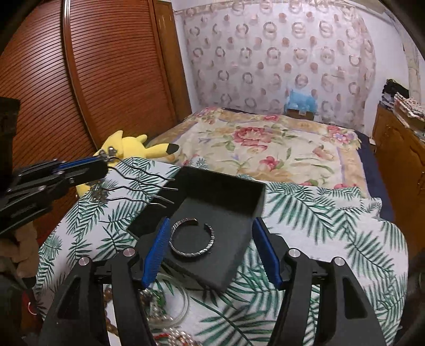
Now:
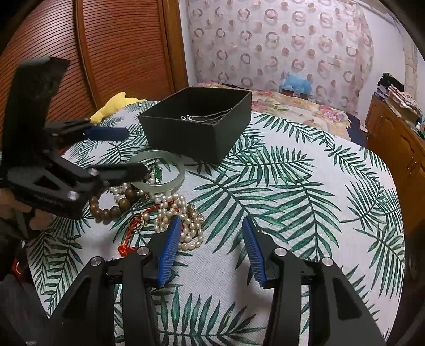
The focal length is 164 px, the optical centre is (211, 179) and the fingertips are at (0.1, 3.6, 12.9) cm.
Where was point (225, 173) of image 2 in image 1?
[232, 304]
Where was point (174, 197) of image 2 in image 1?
[180, 335]
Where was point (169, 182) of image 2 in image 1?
[174, 319]
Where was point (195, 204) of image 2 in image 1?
[202, 337]
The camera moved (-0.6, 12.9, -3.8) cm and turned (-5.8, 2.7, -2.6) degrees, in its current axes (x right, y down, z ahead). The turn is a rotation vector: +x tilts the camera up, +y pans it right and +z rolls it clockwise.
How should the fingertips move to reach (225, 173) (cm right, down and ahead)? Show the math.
Match in image 1: (232, 304)
Lens distortion: too large to triangulate
Estimated depth ≈ 19.2 cm
Right of the camera = (x - centre x) · depth / focal length = (225 - 211) · 19.2 / 164 = 1.6 cm
Down from the camera = (y - centre y) · depth / focal length = (173 - 179) · 19.2 / 164 = -0.7 cm
From the fingertips = (right, down, depth) - fingertips = (1.6, -0.7, 19.2) - (0.1, 3.6, 12.9) = (1.5, -4.3, 6.3) cm
Between the fingers? no
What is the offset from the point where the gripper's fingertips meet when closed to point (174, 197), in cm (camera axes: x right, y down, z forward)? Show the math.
Match in image 1: (180, 335)
Lens distortion: too large to triangulate
Estimated depth ≈ 16.1 cm
Right of the camera = (x - centre x) · depth / focal length = (174 - 211) · 16.1 / 164 = -3.6 cm
Down from the camera = (y - centre y) · depth / focal length = (197 - 179) · 16.1 / 164 = 1.8 cm
From the fingertips = (right, down, depth) - fingertips = (-3.6, 1.8, 16.1) - (0.1, 3.6, 12.9) = (-3.7, -1.8, 3.2) cm
Between the fingers? no
